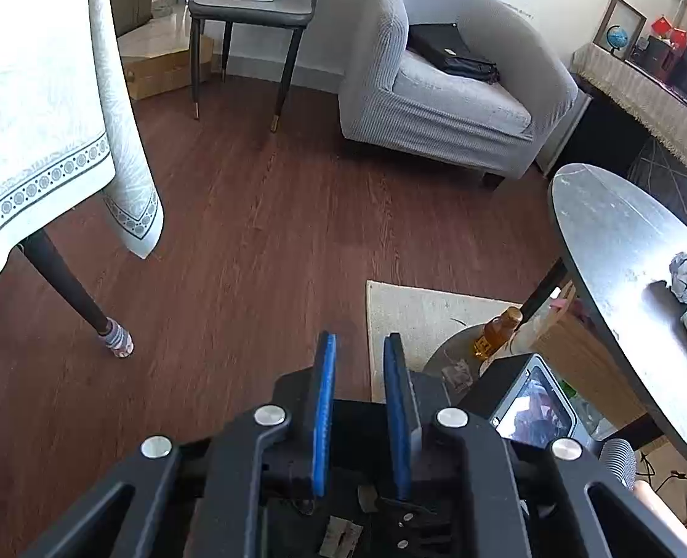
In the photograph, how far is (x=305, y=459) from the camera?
0.243ft

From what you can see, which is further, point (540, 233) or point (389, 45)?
point (540, 233)

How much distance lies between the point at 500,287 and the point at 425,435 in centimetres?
102.3

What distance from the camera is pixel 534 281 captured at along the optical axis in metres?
1.062

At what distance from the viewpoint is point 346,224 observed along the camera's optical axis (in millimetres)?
1019

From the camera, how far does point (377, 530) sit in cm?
53.2

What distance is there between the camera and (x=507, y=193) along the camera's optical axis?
1.375 metres

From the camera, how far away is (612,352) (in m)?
0.222

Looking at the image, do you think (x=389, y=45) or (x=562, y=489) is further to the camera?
(x=389, y=45)

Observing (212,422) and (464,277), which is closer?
(212,422)

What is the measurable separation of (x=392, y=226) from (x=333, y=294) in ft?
1.048

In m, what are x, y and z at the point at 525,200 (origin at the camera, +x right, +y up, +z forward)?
(0.731, 0.307, 1.374)

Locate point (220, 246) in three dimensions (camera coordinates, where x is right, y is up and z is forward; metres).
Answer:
(-0.294, 0.073, 0.865)

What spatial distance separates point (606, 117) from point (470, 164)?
2.749ft

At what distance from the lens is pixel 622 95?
1.096 meters

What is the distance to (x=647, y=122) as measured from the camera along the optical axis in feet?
3.220

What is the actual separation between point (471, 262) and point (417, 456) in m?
1.040
